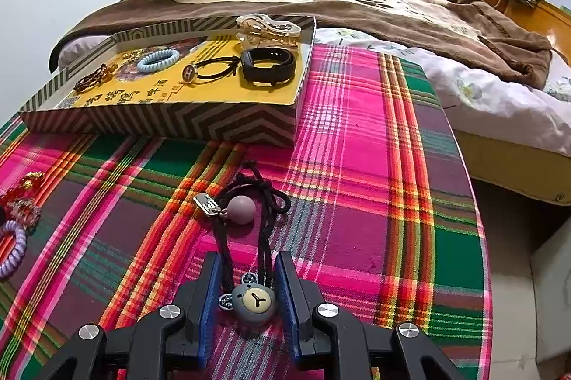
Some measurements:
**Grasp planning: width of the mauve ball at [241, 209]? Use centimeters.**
1.6 cm

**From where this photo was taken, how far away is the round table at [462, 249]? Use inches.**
4.6 in

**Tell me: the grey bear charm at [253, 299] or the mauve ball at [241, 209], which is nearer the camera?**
the grey bear charm

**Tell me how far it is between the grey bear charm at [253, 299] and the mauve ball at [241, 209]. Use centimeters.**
4.9 cm

